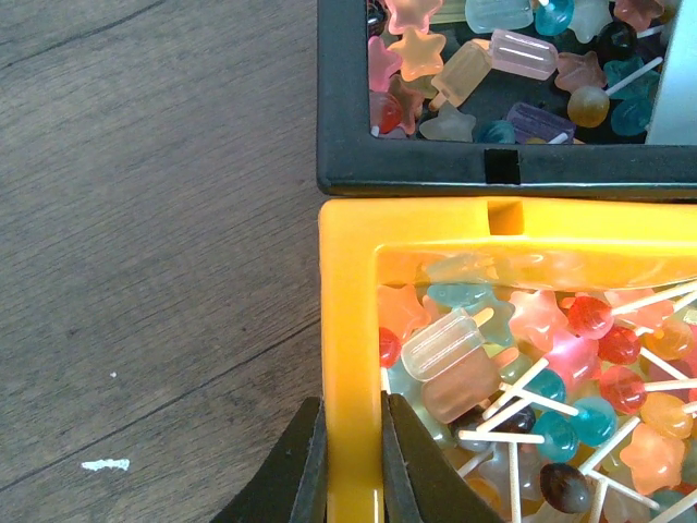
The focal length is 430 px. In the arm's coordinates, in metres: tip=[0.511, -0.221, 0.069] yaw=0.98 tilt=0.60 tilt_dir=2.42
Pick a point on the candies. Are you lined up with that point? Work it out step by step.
Candies: at (524, 360)
Spot straight below the gripper: (355, 420)
Offset right in the picture ≈ 0.058 m
Offset up in the picture ≈ 0.010 m
Picture right, in the arm's axes = (cos(yaw), sin(yaw)) = (cos(0.98), sin(0.98)) = (0.557, 0.830)
Picture up, in the arm's axes = (-sin(yaw), cos(yaw)) = (-0.830, 0.557)
Move = offset right × picture right + offset up × picture up = 0.058 × (0.557, 0.830) + 0.010 × (-0.830, 0.557) = (0.024, 0.054) m
Goal = tip + move = (0.511, -0.221) + (0.024, 0.054) = (0.535, -0.167) m
Distance to move = √(0.024² + 0.054²) = 0.059 m
Lined up (within 0.02 m)? 0.059 ≥ 0.02, so no
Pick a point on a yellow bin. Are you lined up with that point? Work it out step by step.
Yellow bin: at (349, 282)
Spot straight below the gripper: (355, 420)
Offset right in the picture ≈ -0.002 m
Offset up in the picture ≈ 0.029 m
Picture right, in the arm's axes = (cos(yaw), sin(yaw)) = (cos(0.98), sin(0.98)) = (0.557, 0.830)
Picture up, in the arm's axes = (-sin(yaw), cos(yaw)) = (-0.830, 0.557)
Move = offset right × picture right + offset up × picture up = -0.002 × (0.557, 0.830) + 0.029 × (-0.830, 0.557) = (-0.025, 0.014) m
Goal = tip + move = (0.511, -0.221) + (-0.025, 0.014) = (0.486, -0.207) m
Distance to move = √((-0.025)² + 0.014²) = 0.029 m
Lined up (within 0.02 m)? 0.029 ≥ 0.02, so no
